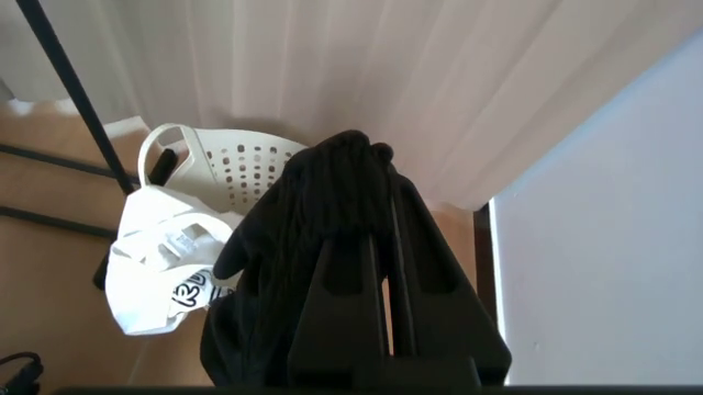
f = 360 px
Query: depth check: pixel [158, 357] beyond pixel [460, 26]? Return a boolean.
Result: True
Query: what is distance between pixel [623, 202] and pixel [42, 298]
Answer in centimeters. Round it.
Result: 120cm
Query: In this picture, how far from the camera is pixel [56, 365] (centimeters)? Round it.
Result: 71cm
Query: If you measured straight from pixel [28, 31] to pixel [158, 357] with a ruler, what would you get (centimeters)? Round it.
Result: 80cm
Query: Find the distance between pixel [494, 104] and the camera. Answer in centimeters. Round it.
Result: 78cm
